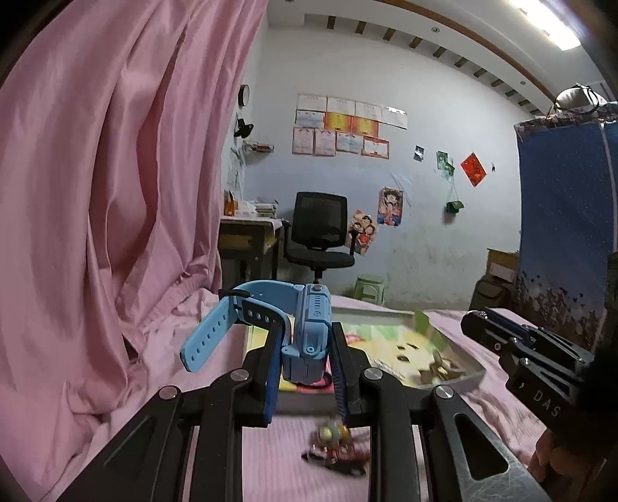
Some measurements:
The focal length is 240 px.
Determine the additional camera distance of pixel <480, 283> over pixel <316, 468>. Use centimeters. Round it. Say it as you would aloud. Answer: One hundred twenty-three centimetres
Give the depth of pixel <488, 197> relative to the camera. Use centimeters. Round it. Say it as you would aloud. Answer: Two hundred twelve centimetres
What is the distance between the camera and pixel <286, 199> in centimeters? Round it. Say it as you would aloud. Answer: Two hundred ten centimetres
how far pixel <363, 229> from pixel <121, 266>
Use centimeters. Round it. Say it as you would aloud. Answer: Two hundred five centimetres
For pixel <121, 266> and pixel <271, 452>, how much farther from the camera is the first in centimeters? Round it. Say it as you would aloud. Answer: Twenty-four centimetres
